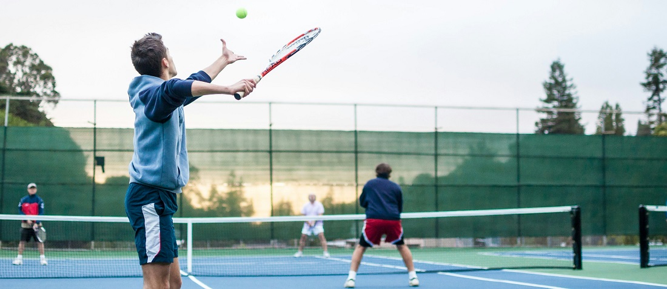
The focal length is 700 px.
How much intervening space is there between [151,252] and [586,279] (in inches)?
248

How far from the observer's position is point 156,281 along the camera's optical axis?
301cm

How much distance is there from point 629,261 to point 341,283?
5.93 meters

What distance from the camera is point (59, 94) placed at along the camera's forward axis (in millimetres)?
42781

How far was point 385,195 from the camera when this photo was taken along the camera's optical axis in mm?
7461

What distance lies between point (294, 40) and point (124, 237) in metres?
12.1

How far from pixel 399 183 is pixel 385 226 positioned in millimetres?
8751

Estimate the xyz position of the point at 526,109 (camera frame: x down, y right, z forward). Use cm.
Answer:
(-85, 474, 1727)

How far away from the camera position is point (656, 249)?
608 inches

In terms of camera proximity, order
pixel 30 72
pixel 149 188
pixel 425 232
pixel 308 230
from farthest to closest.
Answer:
1. pixel 30 72
2. pixel 425 232
3. pixel 308 230
4. pixel 149 188

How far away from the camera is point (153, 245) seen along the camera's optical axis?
2.99m

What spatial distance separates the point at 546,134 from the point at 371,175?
15.1 ft

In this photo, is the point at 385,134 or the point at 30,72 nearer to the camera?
the point at 385,134

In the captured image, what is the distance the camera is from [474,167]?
659 inches

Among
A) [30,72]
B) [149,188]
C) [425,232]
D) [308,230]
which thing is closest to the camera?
[149,188]

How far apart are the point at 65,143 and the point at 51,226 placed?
6.21ft

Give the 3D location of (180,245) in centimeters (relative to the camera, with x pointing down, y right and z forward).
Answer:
(197, -298, 1370)

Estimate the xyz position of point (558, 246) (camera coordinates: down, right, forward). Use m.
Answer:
(2.50, 5.52, 17.30)

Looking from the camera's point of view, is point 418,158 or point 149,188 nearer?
point 149,188

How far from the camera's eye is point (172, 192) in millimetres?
3125

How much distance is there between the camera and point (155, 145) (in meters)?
2.99

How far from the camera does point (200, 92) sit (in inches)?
110

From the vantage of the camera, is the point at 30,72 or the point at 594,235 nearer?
the point at 594,235
